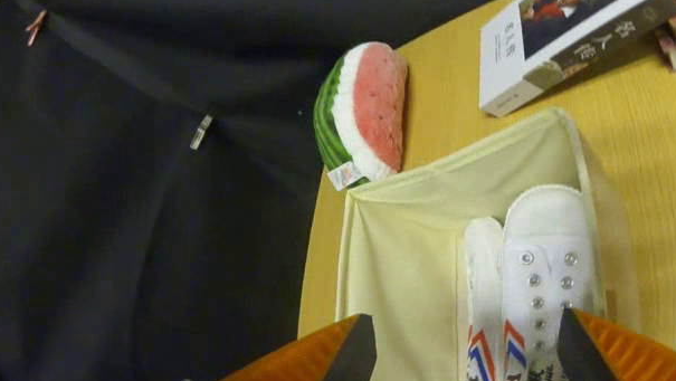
From this vantage point, how far off is the watermelon toy at (363, 108)? Reply in plain English. Write null for anything that's not in the picture. Answer: Looks like 543 millimeters.
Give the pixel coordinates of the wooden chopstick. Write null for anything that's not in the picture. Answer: null
Distance of pixel (200, 92) from the lens? Reply in plain English. Answer: 1052 millimeters.
